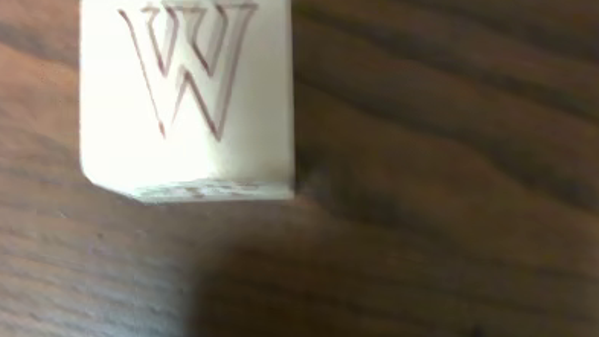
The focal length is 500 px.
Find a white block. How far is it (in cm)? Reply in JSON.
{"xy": [186, 77], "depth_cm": 7.2}
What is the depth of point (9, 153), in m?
0.104
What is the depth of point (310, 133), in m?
0.102
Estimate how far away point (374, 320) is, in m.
0.100
